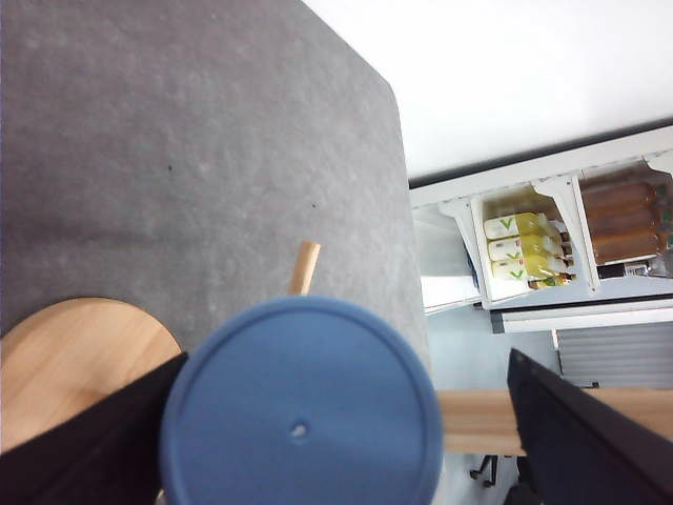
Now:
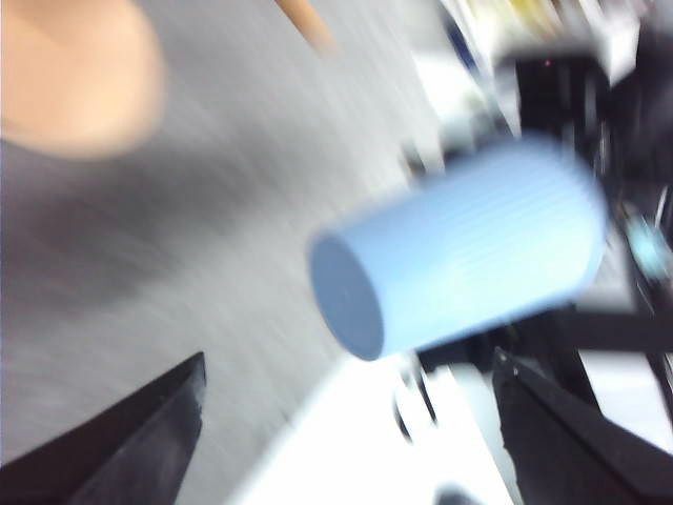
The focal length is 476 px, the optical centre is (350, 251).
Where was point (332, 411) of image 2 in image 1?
out of view
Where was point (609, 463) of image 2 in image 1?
on the gripper
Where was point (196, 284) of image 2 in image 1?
out of view
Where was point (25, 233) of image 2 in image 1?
out of view
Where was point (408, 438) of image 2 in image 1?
out of view
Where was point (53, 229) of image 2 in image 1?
out of view
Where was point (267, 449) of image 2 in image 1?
out of view
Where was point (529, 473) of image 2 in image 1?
on the gripper
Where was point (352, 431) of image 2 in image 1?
out of view
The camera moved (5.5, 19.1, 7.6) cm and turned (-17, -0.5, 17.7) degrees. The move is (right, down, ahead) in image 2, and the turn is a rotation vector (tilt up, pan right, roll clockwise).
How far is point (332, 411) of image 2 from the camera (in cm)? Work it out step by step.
Same point in image 1: out of view, so can't triangulate
Estimated depth ≈ 39.4 cm
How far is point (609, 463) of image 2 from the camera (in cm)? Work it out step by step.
Same point in image 1: it moves with the camera, so can't triangulate
Estimated depth ≈ 7.7 cm
